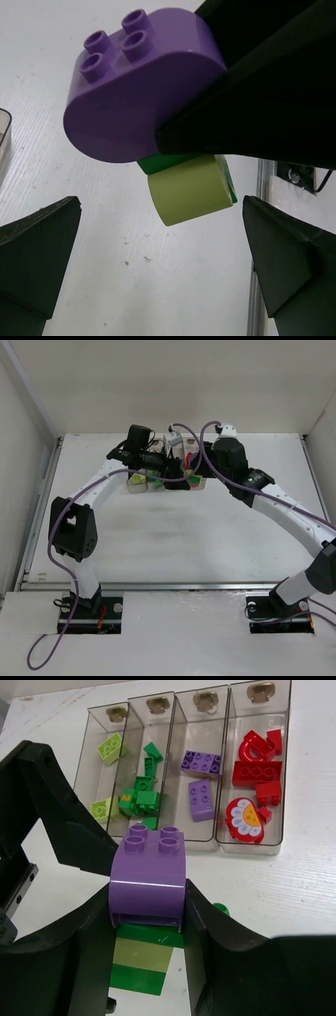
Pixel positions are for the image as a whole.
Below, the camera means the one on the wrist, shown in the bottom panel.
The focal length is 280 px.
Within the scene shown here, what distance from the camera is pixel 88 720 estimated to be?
470mm

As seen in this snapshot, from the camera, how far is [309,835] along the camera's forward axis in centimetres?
36.7

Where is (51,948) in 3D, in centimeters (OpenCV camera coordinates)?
(-2.6, 2.2, 6.0)

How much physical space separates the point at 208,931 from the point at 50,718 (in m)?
0.655

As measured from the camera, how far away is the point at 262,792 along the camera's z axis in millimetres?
367

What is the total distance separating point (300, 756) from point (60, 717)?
48.0 cm

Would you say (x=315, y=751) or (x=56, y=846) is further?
(x=315, y=751)

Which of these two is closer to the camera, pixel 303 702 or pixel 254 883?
pixel 254 883

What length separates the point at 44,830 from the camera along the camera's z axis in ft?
1.711

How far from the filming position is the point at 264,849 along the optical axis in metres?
0.352

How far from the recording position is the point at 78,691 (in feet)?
1.904

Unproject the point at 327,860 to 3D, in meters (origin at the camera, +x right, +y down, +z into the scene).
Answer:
(0.202, 0.016, 0.353)

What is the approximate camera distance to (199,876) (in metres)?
0.403

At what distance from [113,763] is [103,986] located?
1.505 ft

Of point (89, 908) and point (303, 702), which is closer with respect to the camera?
point (89, 908)

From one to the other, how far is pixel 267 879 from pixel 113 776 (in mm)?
313

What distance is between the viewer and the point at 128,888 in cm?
11.5
